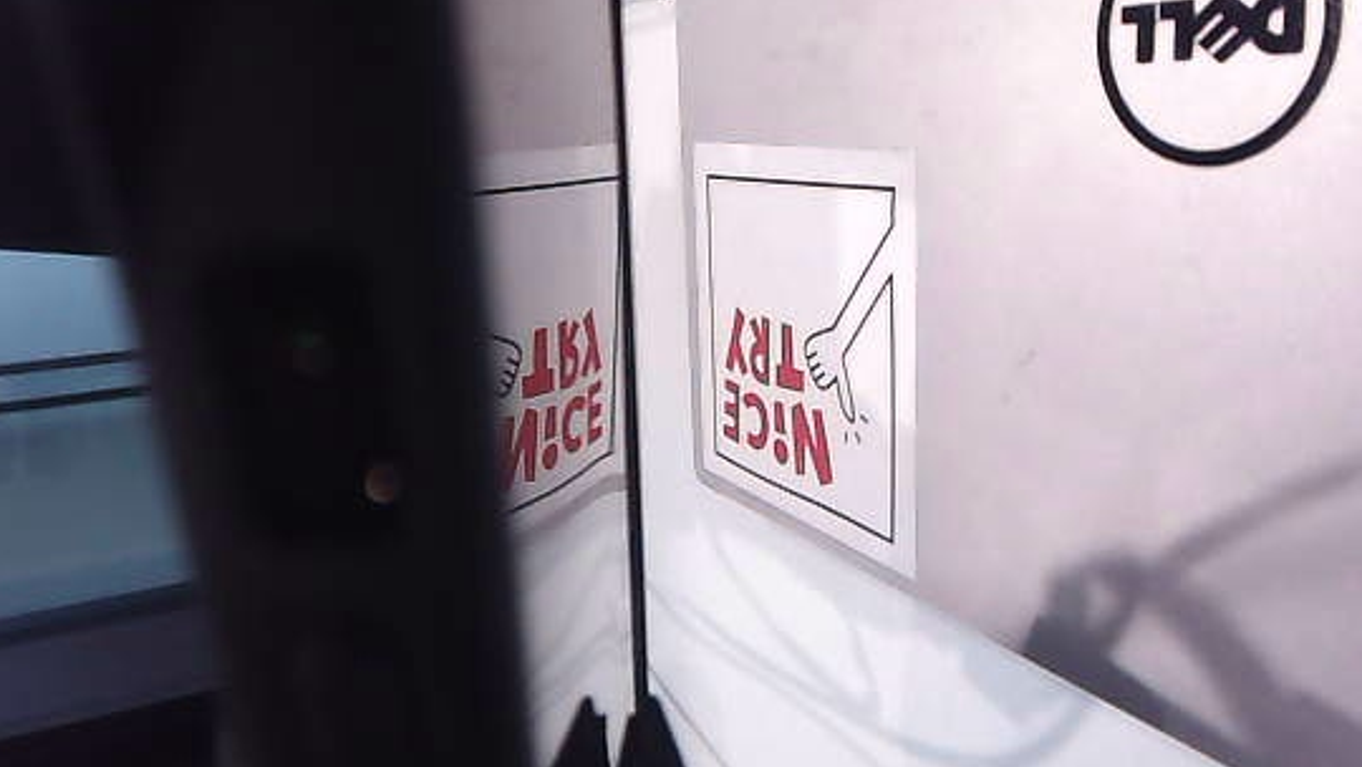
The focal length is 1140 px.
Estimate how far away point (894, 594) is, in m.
0.281
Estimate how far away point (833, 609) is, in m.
0.306
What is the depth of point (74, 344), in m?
3.206
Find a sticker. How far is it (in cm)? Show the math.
Pixel: (808, 230)
Opposite edges: (804, 150), (804, 521)
Apparent span = 521 − 150 = 371 px
Actual span ≈ 8.9 cm
Depth = focal length × actual span / apparent span = 1140 × 8.9 / 371 = 27.3 cm
